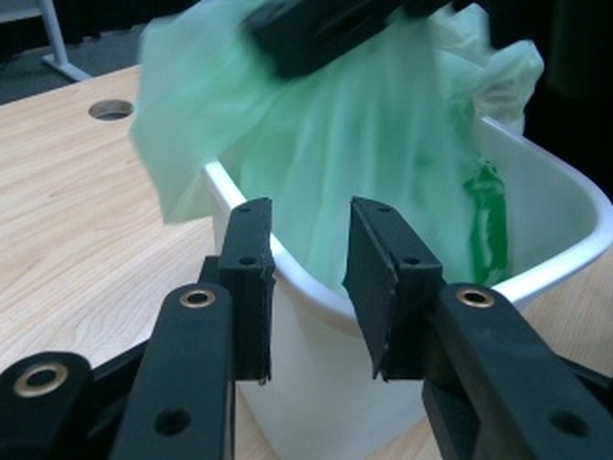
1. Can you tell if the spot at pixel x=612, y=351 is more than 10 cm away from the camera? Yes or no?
Yes
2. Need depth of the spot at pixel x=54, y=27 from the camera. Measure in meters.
1.759 m
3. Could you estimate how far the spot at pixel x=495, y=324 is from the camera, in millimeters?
66 mm
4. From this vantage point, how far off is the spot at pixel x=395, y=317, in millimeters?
80 mm
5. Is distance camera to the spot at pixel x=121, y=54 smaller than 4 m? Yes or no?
Yes
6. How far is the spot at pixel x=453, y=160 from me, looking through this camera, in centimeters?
18.8 cm
